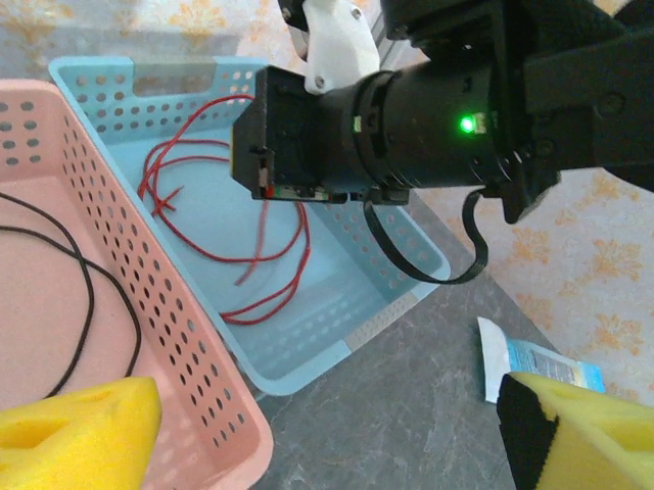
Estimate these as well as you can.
How far is it from the fingertips to the blue-white packet?
[a] 373 mm [b] 177 mm [c] 40 mm [d] 84 mm
a
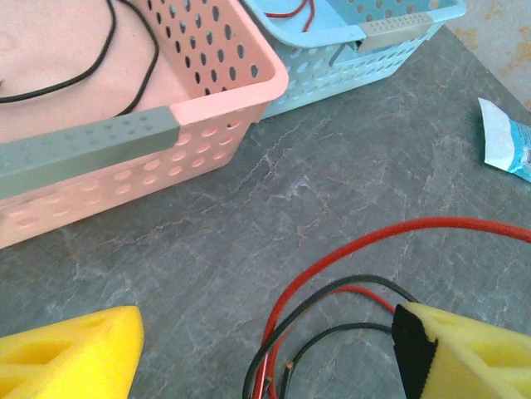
How far is it from the fingertips to the blue-white packet?
[a] 628 mm [b] 350 mm [c] 1126 mm [d] 195 mm
b
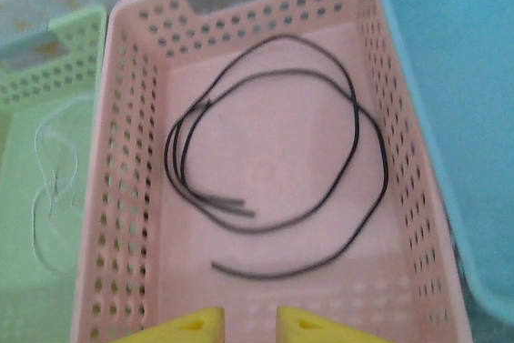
How far is it from the fingertips to the pink basket seen at [148, 251]?
[a] 24 mm [b] 102 mm [c] 49 mm [d] 211 mm
d
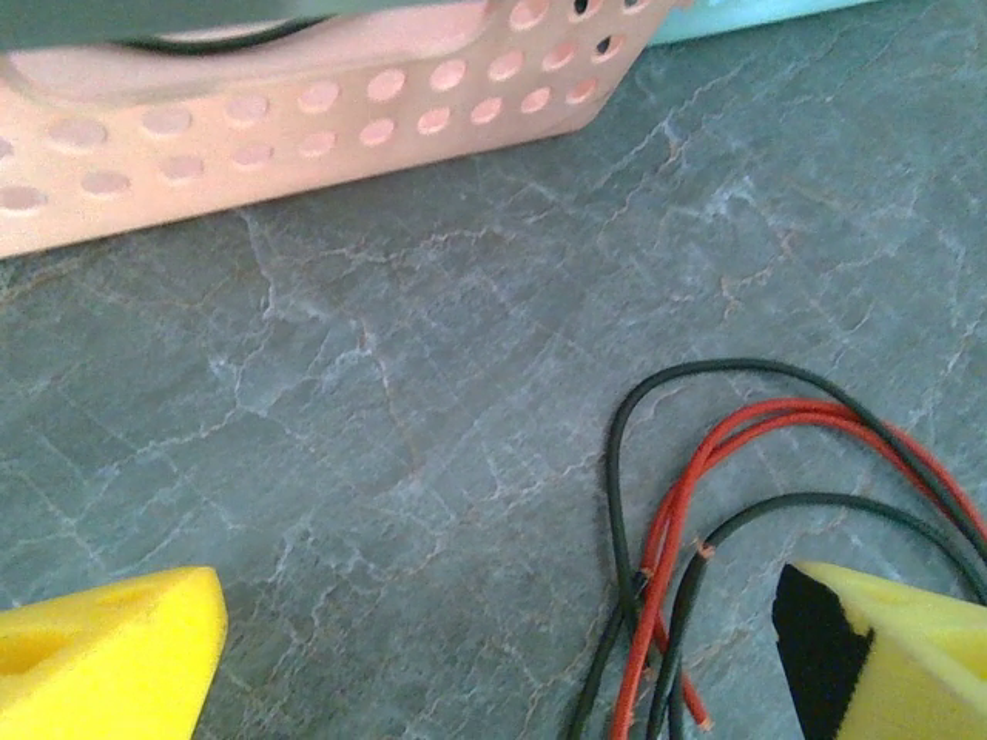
How far is it from the fingertips to the pink basket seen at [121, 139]?
[a] 105 mm [b] 197 mm
a
